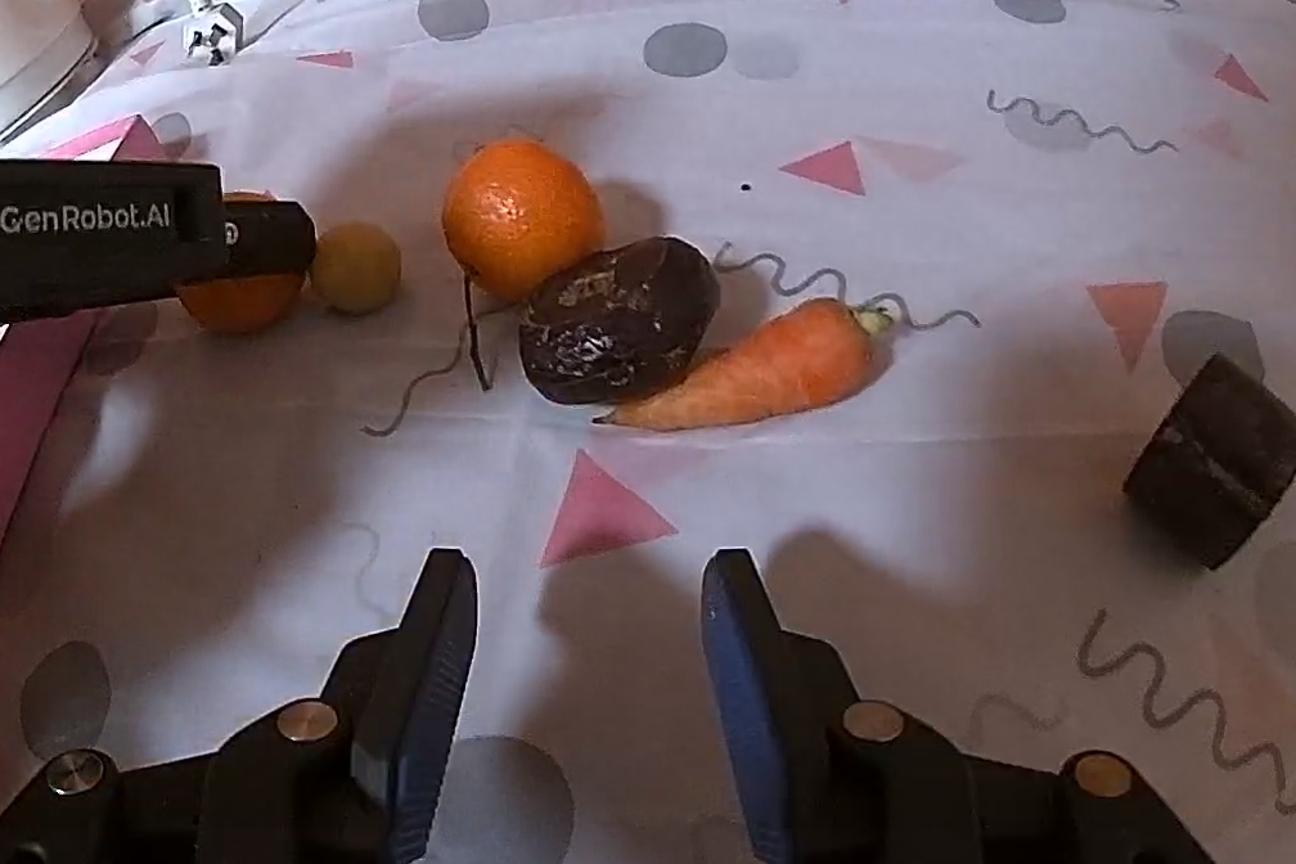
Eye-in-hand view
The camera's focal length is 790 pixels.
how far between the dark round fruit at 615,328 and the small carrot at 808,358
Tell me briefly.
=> The distance is about 39 mm.
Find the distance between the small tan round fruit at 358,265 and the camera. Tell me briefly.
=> 200 mm or so.
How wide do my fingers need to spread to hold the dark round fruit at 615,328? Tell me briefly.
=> roughly 43 mm
